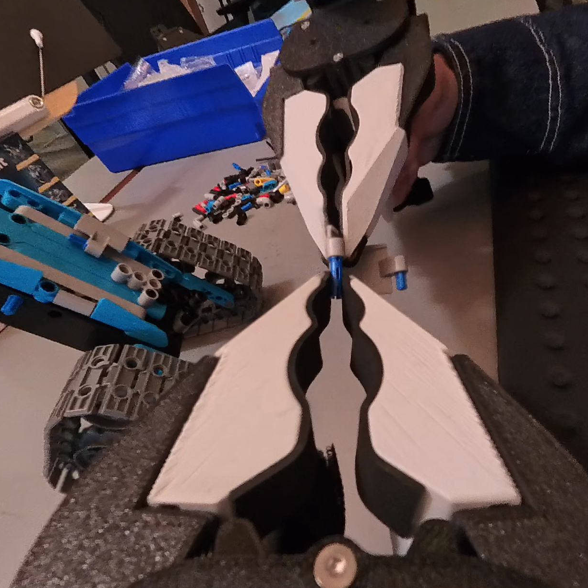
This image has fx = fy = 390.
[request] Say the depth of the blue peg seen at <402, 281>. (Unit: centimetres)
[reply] 16.8 centimetres
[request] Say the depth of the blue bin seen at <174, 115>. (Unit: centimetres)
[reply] 56.5 centimetres
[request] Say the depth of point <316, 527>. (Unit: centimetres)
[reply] 16.7 centimetres
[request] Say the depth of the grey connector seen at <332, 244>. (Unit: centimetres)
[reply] 15.9 centimetres
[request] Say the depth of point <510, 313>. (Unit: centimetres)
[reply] 20.7 centimetres
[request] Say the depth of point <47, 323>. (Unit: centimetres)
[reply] 20.2 centimetres
